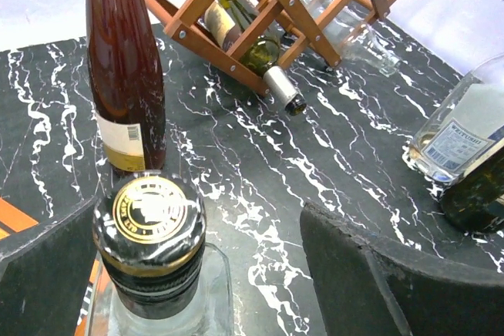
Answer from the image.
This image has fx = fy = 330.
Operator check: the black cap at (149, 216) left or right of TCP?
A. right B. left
B.
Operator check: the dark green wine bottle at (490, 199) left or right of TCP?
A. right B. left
A.
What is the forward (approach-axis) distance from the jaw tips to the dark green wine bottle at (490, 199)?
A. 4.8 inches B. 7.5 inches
A.
